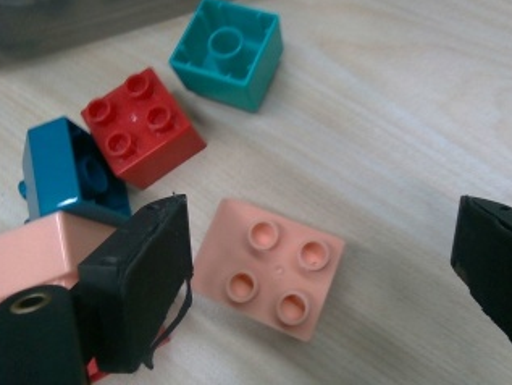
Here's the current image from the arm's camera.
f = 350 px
Operator: Check whether the pink brick measures more than 7.3 cm from side to side.
(A) Yes
(B) No
Robot: (B) No
